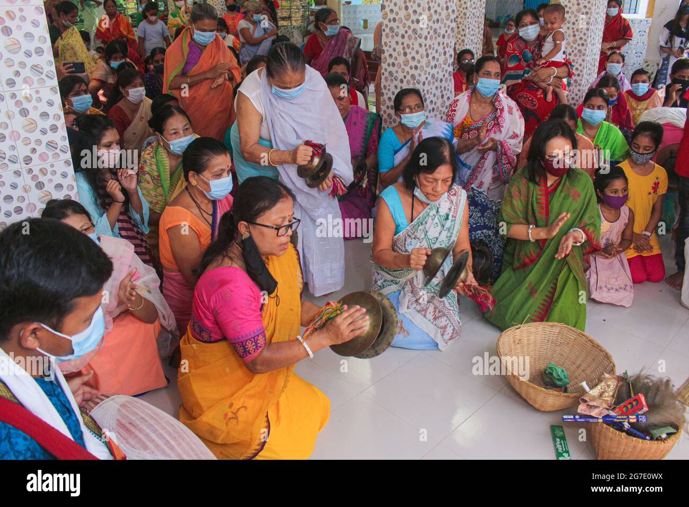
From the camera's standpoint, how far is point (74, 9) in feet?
20.2

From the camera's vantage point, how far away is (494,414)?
281 centimetres

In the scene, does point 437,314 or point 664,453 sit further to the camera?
point 437,314

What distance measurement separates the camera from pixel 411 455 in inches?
100

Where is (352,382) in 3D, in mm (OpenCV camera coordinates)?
(46, 727, 3076)

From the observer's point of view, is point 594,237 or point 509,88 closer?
point 594,237

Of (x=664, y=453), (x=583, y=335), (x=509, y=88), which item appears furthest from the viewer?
(x=509, y=88)

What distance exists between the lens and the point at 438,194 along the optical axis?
3.10 metres

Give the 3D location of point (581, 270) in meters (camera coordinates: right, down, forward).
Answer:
(1.48, 0.11, 3.39)

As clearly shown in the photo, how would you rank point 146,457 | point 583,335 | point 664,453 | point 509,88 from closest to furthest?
1. point 146,457
2. point 664,453
3. point 583,335
4. point 509,88

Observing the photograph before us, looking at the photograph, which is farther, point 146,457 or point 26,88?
point 26,88

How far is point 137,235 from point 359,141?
84.0 inches

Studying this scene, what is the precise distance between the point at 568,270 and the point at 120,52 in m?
5.59

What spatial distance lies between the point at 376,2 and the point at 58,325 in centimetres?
1311

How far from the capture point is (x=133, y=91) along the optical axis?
4477 millimetres

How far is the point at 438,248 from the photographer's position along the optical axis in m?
2.81

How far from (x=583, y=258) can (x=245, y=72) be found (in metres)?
3.96

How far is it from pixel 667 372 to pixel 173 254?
113 inches

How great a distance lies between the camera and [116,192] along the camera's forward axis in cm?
324

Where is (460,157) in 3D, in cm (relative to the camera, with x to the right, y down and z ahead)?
(93, -77, 436)

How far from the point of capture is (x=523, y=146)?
4141mm

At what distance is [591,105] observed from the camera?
14.3 feet

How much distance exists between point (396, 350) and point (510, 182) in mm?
1336
